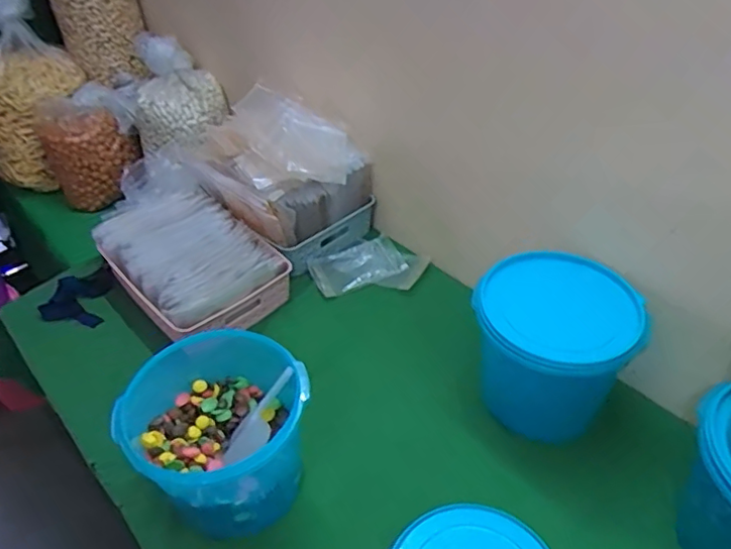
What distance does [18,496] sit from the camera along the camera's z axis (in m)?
1.51

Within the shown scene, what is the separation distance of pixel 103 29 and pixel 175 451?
1.15 meters

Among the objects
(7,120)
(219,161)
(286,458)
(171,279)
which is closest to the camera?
(286,458)

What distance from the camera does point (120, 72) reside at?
1498 millimetres

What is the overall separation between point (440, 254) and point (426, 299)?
0.589 ft

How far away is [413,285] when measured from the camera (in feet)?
3.50

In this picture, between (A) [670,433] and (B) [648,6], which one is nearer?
(A) [670,433]

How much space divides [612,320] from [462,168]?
1.446 ft

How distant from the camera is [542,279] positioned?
0.80 m

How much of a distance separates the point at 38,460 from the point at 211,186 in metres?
0.99

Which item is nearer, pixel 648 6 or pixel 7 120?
pixel 648 6

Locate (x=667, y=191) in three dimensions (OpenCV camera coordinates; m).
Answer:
(0.579, -0.159, 1.141)

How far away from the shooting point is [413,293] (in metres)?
1.06

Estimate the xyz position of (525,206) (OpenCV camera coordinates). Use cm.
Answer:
(30.6, -13.0, 114.1)

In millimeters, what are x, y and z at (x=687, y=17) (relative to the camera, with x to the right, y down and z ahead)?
(556, -445, 1031)

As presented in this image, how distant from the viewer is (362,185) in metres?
1.12

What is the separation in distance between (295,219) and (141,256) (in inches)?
10.53

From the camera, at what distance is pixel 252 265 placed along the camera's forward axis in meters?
0.98

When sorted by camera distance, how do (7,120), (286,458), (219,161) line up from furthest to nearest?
(7,120) → (219,161) → (286,458)

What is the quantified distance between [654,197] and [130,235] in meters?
0.98

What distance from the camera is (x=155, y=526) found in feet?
2.48

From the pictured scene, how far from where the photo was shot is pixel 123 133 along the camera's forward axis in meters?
1.38

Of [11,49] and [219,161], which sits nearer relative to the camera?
[219,161]
